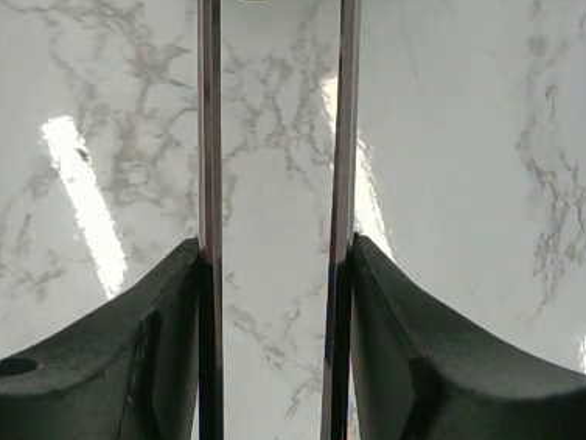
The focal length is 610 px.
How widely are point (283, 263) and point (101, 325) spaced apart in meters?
0.29

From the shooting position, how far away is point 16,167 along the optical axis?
33.6 cm

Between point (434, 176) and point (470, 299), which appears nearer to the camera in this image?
point (434, 176)

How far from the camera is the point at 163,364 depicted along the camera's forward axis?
3.62 inches

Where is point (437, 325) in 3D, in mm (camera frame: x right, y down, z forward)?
(21, 16, 92)

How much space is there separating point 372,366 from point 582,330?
384 millimetres

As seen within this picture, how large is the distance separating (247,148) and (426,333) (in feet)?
0.91

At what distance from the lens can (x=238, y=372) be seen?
1.295 feet

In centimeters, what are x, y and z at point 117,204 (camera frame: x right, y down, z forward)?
(-10.2, -0.9, 35.2)

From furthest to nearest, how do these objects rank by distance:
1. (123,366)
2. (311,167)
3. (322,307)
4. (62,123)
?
(322,307)
(311,167)
(62,123)
(123,366)

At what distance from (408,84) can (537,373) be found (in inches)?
12.34

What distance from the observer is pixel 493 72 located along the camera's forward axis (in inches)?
14.67

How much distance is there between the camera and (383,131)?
37.0cm

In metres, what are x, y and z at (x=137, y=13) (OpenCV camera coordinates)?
(-0.085, -0.113, 0.325)

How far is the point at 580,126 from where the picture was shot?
0.39 meters

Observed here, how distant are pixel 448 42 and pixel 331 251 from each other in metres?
0.14

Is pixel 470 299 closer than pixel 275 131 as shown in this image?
No

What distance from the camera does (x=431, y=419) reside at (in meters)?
0.07

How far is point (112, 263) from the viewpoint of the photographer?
1.183ft

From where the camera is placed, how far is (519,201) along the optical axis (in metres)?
0.40

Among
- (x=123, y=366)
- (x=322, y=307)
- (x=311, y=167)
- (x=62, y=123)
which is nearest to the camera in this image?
(x=123, y=366)

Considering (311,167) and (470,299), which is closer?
(311,167)

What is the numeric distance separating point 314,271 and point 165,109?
0.443 feet
